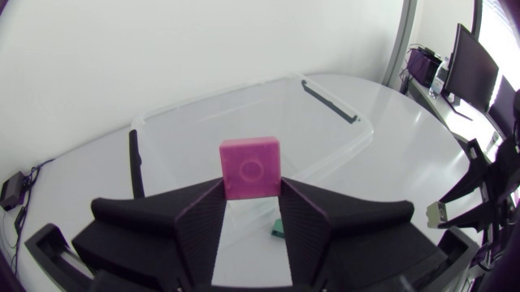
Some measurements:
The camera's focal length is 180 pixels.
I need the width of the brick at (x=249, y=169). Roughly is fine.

3 cm

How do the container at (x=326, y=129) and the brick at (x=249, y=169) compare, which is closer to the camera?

The brick

